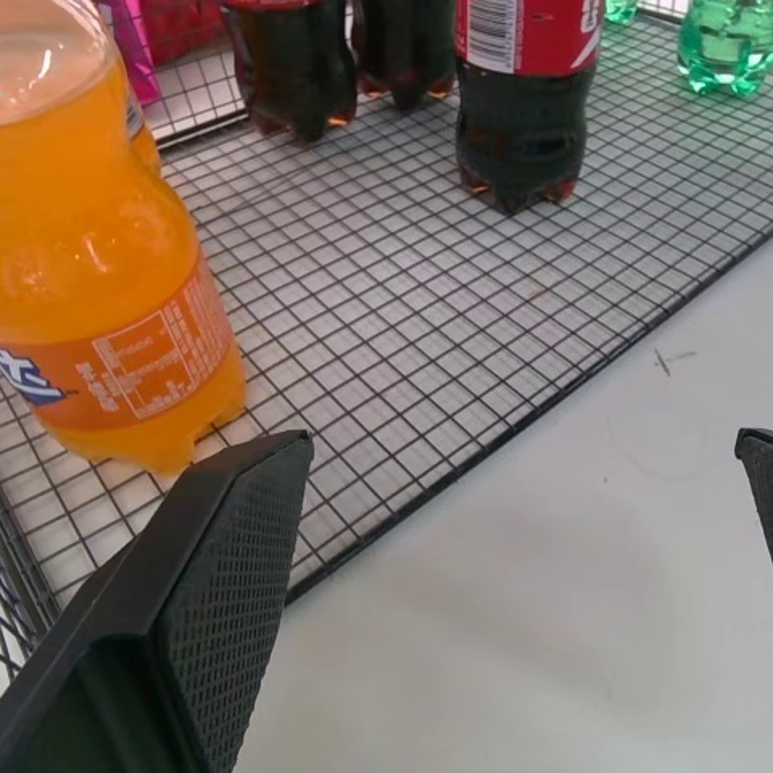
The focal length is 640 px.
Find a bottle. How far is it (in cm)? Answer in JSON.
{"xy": [525, 52], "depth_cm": 24.1}
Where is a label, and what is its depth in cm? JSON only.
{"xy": [115, 379], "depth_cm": 17.1}
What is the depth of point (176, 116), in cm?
35.1
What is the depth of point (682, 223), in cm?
29.4
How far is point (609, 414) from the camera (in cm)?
22.1
